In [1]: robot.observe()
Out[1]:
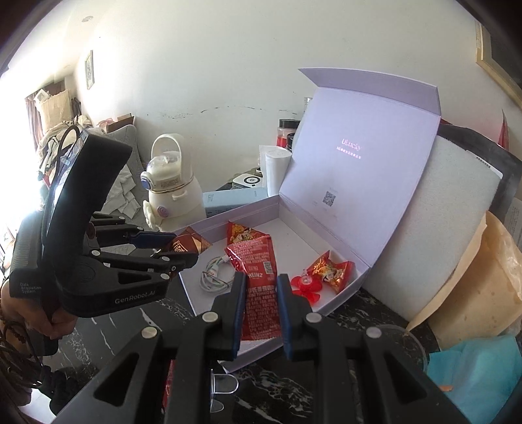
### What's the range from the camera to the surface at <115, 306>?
9.2 centimeters

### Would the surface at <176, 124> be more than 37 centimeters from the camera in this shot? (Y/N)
Y

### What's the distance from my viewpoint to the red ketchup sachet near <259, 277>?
12.0 centimeters

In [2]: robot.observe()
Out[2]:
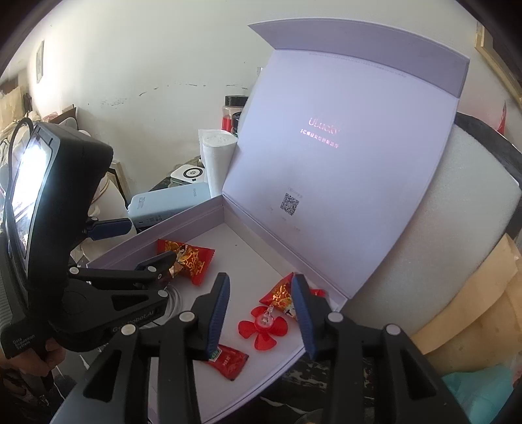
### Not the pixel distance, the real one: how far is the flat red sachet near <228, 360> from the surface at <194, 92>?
51.6 centimeters

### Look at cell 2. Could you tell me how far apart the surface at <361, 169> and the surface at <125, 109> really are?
70.7 centimeters

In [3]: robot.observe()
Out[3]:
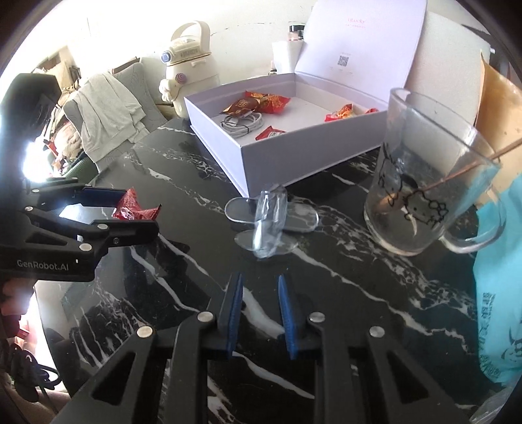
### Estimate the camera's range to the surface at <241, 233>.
16.3 centimeters

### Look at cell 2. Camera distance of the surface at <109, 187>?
19.4 centimeters

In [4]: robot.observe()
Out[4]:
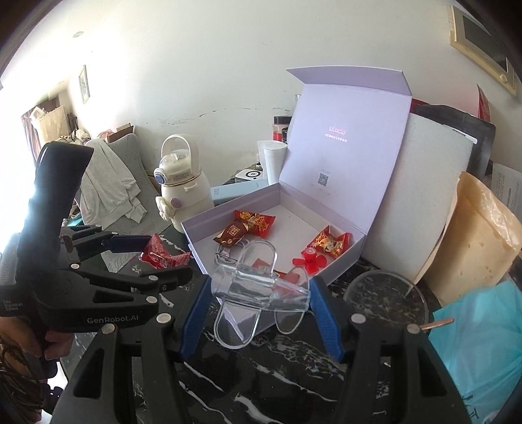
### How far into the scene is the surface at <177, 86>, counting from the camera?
61.0 centimeters

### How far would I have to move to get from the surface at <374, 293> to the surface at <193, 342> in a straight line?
27.7 centimeters

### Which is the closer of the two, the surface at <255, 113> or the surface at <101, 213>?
the surface at <255, 113>

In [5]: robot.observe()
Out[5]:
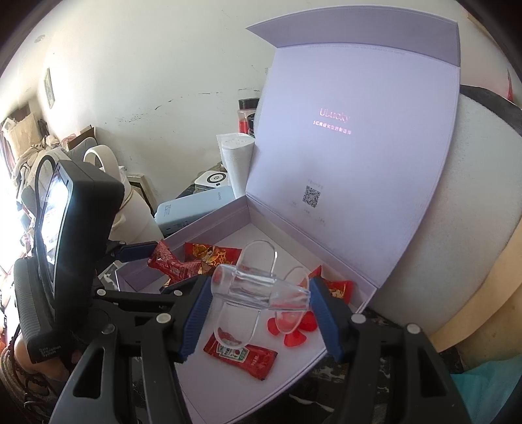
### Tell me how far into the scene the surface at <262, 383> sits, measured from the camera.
15.7 centimeters

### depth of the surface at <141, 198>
24.2 centimeters

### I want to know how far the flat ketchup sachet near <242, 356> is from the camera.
17.5 centimeters

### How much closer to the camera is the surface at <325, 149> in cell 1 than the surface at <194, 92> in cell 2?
9.4 centimeters

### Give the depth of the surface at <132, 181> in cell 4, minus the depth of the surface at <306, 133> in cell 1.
49.7 centimeters

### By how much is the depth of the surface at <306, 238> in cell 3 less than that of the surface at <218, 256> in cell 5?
9.5 centimeters

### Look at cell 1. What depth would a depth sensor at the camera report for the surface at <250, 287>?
11.6 centimeters

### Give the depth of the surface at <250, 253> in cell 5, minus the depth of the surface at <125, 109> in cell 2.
-19.0 centimeters

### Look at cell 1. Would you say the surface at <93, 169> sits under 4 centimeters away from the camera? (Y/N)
N

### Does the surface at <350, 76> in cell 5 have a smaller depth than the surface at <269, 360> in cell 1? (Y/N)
Y

